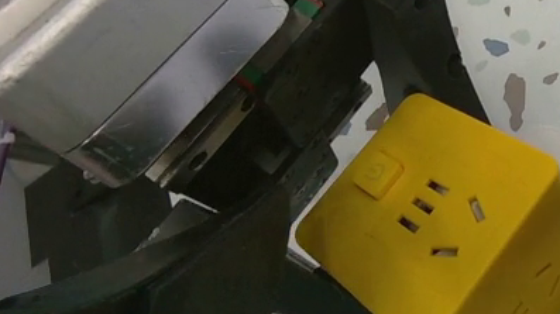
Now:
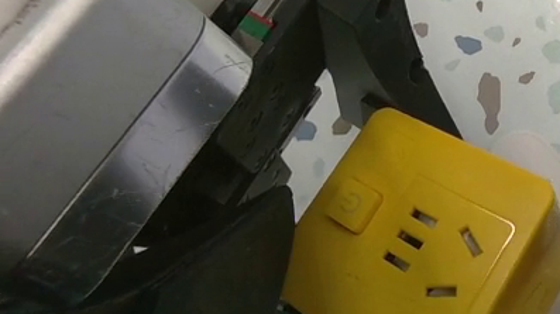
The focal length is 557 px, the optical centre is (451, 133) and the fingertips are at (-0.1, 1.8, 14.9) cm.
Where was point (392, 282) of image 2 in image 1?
[403, 242]
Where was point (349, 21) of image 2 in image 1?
[389, 8]
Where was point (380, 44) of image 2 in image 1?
[418, 33]
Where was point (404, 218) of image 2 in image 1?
[420, 187]
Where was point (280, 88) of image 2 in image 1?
[326, 65]
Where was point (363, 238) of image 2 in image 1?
[382, 203]
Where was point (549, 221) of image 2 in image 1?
[553, 197]
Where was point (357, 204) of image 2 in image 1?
[380, 173]
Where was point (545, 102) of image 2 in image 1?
out of view
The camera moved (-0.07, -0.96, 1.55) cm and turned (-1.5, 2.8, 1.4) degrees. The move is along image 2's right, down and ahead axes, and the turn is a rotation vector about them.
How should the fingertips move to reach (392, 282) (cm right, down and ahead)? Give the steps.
Same point in image 1: (403, 242)
Lens distortion: small
Corrected for the turn = (403, 242) rotated by (1.5, -2.8, -1.4) degrees = (378, 229)
Disparity in y = 229 − 282 = -53 px
Pixels from centre = 229 − 133 = 96 px
Depth = (focal length × move down − pixels from centre × move ahead) ÷ disparity = (557 × (-0.96) − 96 × 1.55) ÷ (-53) = (-534.72 − 148.8) ÷ (-53) = -683.52 ÷ (-53) = 12.9 cm
Right of the camera = (x − centre x) × depth ÷ focal length = (392 − 451) × 12.9 ÷ 557 = -1.4 cm
Down from the camera = (y − centre y) × depth ÷ focal length = (282 − 133) × 12.9 ÷ 557 = 3.5 cm
From the fingertips = (right, down, depth) − fingertips = (-1.4, 3.5, 12.9) − (-0.1, 1.8, 14.9) = (-1.3, 1.7, -2.0) cm
Would closing now pinch that exact spot? maybe
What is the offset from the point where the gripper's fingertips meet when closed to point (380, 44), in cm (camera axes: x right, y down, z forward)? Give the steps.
Same point in image 1: (418, 33)
Lens distortion: small
Corrected for the turn = (418, 33) rotated by (1.5, -2.8, -1.4) degrees = (388, 19)
Disparity in y = 19 − 44 = -25 px
Pixels from centre = 19 − 133 = -114 px
Depth = (focal length × move down − pixels from centre × move ahead) ÷ disparity = (557 × (-0.96) − (-114) × 1.55) ÷ (-25) = (-534.72 − (-176.7)) ÷ (-25) = -358.02 ÷ (-25) = 14.3 cm
Right of the camera = (x − centre x) × depth ÷ focal length = (380 − 451) × 14.3 ÷ 557 = -1.8 cm
Down from the camera = (y − centre y) × depth ÷ focal length = (44 − 133) × 14.3 ÷ 557 = -2.3 cm
From the fingertips = (right, down, depth) − fingertips = (-1.8, -2.3, 14.3) − (-0.1, 1.8, 14.9) = (-1.7, -4.1, -0.6) cm
Would closing now pinch that exact spot? no
